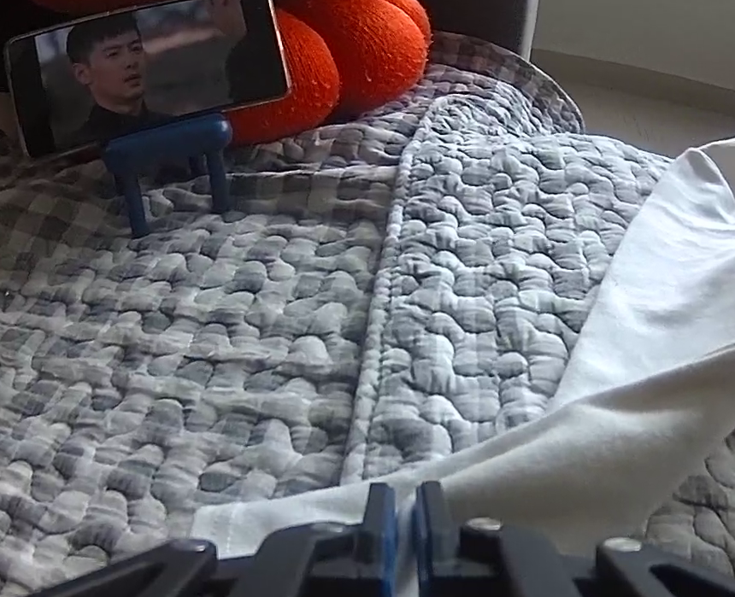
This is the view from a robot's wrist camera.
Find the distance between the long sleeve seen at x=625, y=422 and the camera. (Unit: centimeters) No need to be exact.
17 cm.

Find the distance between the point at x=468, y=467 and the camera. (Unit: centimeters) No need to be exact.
17 cm.

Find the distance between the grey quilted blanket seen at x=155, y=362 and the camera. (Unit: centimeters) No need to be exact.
27 cm.

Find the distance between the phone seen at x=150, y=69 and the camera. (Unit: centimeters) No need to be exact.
35 cm.

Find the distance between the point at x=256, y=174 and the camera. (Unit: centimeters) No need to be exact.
39 cm.

